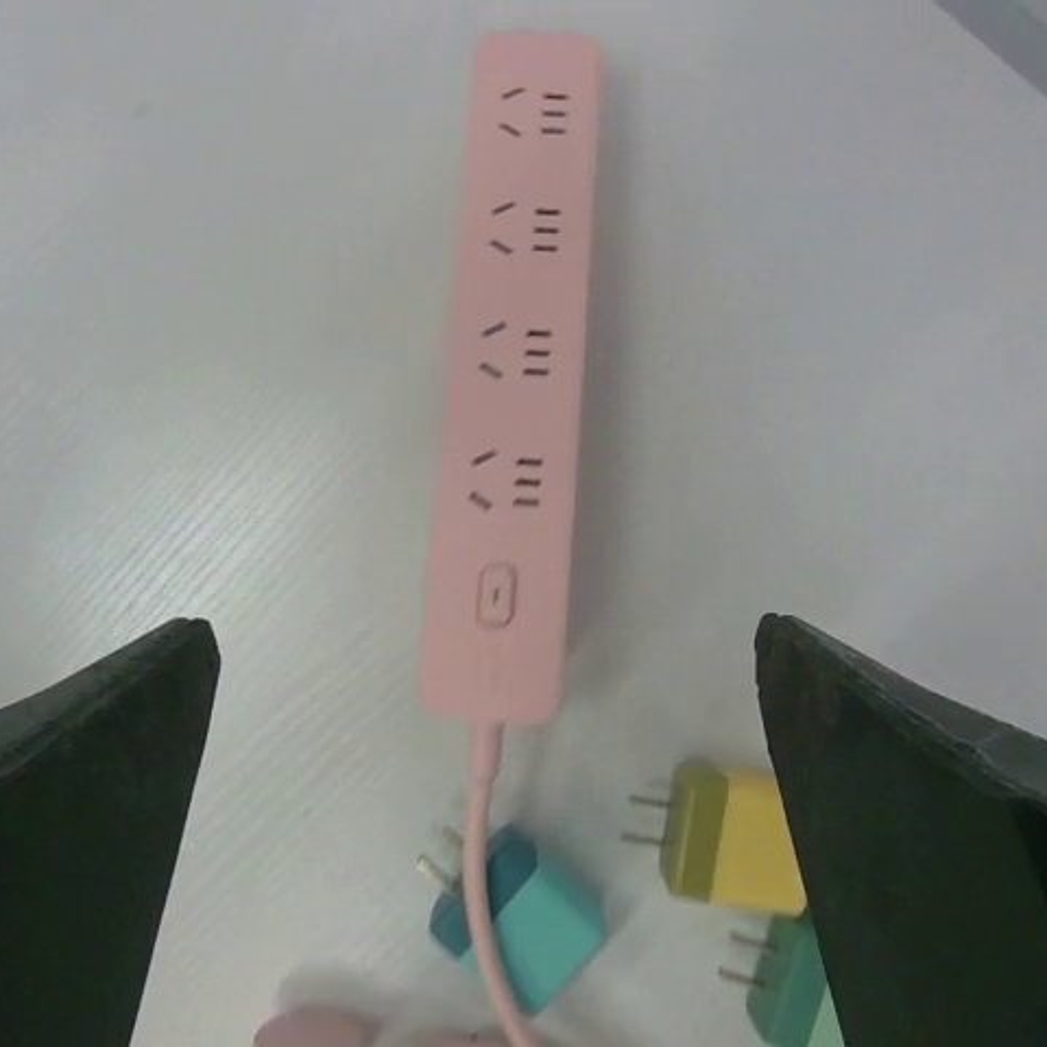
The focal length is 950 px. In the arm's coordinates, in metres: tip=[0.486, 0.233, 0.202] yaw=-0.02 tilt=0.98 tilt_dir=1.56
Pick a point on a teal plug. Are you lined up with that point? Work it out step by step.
Teal plug: pixel (550, 915)
Going straight down, the gripper lands at: (493, 621)
Offset right in the image ≈ 0.018 m
Offset up in the image ≈ -0.095 m
Image right, in the arm's axes = (cos(yaw), sin(yaw)) = (cos(-0.02), sin(-0.02)) = (1.000, -0.020)
Image up, in the arm's axes = (-sin(yaw), cos(yaw)) = (0.020, 1.000)
Move = offset right × image right + offset up × image up = 0.018 × (1.000, -0.020) + (-0.095) × (0.020, 1.000) = (0.016, -0.095) m
Goal = tip + move = (0.486, 0.233) + (0.016, -0.095) = (0.502, 0.138) m
Length of the move = √(0.016² + (-0.095)²) = 0.096 m
Lined up (within 0.02 m)? 0.096 ≥ 0.02, so no
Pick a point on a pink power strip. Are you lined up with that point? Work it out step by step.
Pink power strip: pixel (491, 664)
Going straight down, the gripper lands at: (493, 621)
Offset right in the image ≈ -0.001 m
Offset up in the image ≈ -0.013 m
Image right, in the arm's axes = (cos(yaw), sin(yaw)) = (cos(-0.02), sin(-0.02)) = (1.000, -0.020)
Image up, in the arm's axes = (-sin(yaw), cos(yaw)) = (0.020, 1.000)
Move = offset right × image right + offset up × image up = -0.001 × (1.000, -0.020) + (-0.013) × (0.020, 1.000) = (-0.001, -0.013) m
Goal = tip + move = (0.486, 0.233) + (-0.001, -0.013) = (0.485, 0.220) m
Length of the move = √((-0.001)² + (-0.013)²) = 0.013 m
Lined up (within 0.02 m)? 0.013 < 0.02, so yes
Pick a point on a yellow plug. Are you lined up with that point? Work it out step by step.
Yellow plug: pixel (729, 856)
Going straight down, the gripper lands at: (493, 621)
Offset right in the image ≈ 0.075 m
Offset up in the image ≈ -0.076 m
Image right, in the arm's axes = (cos(yaw), sin(yaw)) = (cos(-0.02), sin(-0.02)) = (1.000, -0.020)
Image up, in the arm's axes = (-sin(yaw), cos(yaw)) = (0.020, 1.000)
Move = offset right × image right + offset up × image up = 0.075 × (1.000, -0.020) + (-0.076) × (0.020, 1.000) = (0.073, -0.077) m
Goal = tip + move = (0.486, 0.233) + (0.073, -0.077) = (0.559, 0.156) m
Length of the move = √(0.073² + (-0.077)²) = 0.106 m
Lined up (within 0.02 m)? 0.106 ≥ 0.02, so no
